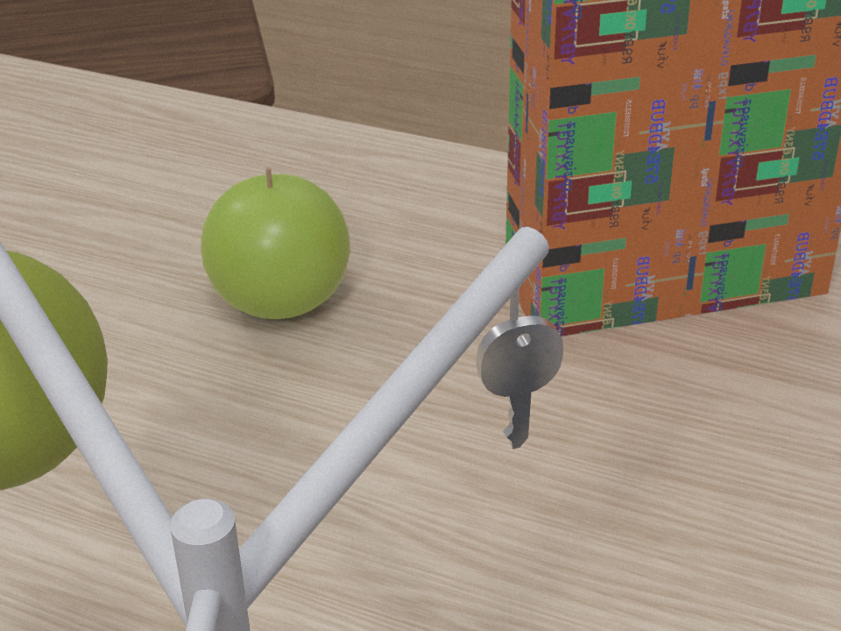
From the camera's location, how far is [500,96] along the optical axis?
7.799 feet

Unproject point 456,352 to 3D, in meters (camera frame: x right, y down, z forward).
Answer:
(0.008, 0.009, 0.308)

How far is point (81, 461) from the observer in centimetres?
59.3

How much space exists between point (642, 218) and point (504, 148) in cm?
161.2

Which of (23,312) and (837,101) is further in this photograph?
(837,101)

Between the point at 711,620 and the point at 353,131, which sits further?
the point at 353,131

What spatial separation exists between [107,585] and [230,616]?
0.289 m

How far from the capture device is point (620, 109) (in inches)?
23.32

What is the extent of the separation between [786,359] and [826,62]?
0.464 feet

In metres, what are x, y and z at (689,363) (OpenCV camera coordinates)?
(0.130, 0.023, 0.642)

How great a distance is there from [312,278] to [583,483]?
0.166 metres

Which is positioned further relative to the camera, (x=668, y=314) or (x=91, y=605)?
(x=668, y=314)

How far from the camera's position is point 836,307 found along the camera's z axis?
677 mm

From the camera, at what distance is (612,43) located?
22.54 inches

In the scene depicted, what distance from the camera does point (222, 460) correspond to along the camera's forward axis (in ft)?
1.943

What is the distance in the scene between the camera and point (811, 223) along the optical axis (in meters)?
0.656

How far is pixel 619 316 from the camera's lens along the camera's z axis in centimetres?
66.2

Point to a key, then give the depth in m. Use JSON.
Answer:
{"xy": [519, 366], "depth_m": 0.343}
